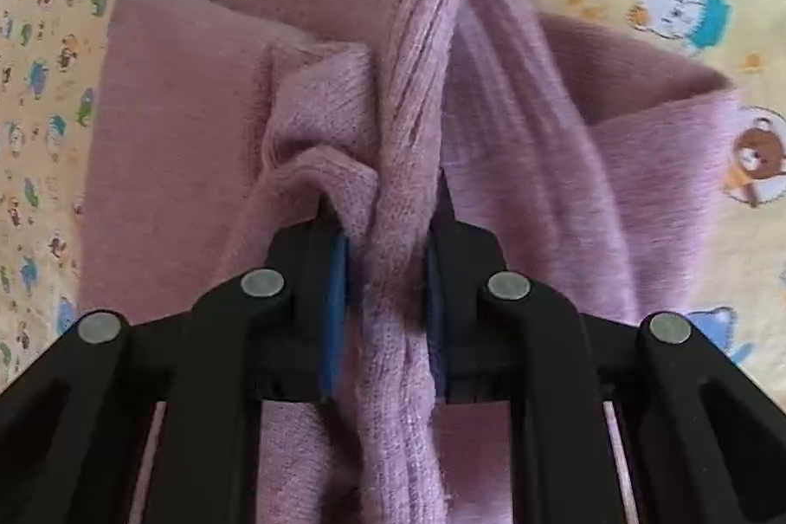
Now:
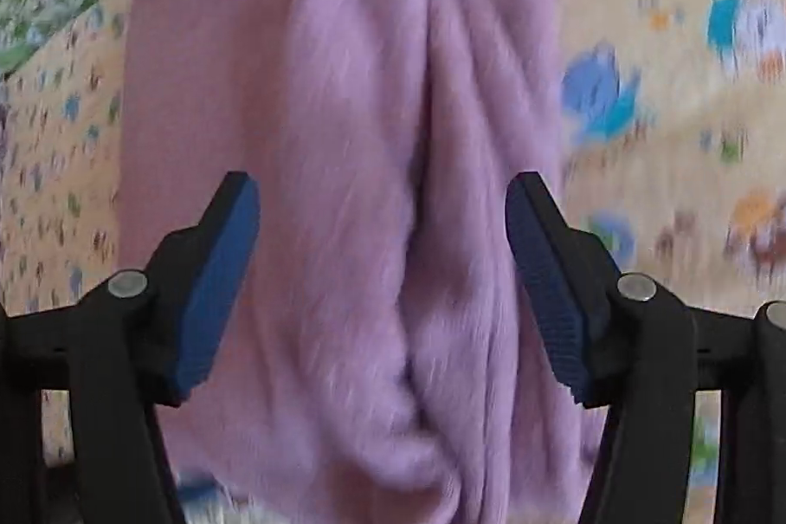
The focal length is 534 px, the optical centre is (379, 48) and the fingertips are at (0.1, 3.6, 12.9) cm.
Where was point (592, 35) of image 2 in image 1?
[720, 291]
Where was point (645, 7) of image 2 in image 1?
out of view
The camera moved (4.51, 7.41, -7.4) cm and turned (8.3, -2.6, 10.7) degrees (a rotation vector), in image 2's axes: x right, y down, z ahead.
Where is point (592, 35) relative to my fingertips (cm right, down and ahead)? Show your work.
In image 1: (720, 291)
Lens distortion: too large to triangulate
Depth ≈ 18.4 cm
Right of the camera ≈ 7.8 cm
Down from the camera ≈ -0.5 cm
Offset = (right, down, depth) - fingertips = (7.8, -0.5, 18.4) - (0.1, 3.6, 12.9) = (7.7, -4.1, 5.5) cm
Would the fingertips close on that exact spot? no
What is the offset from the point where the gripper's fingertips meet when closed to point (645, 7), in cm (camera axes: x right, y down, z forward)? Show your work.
In image 1: out of view, so can't triangulate
Depth ≈ 17.3 cm
Right of the camera ≈ 9.5 cm
Down from the camera ≈ -1.5 cm
Offset = (right, down, depth) - fingertips = (9.5, -1.5, 17.3) - (0.1, 3.6, 12.9) = (9.4, -5.1, 4.4) cm
Would the fingertips close on that exact spot? no
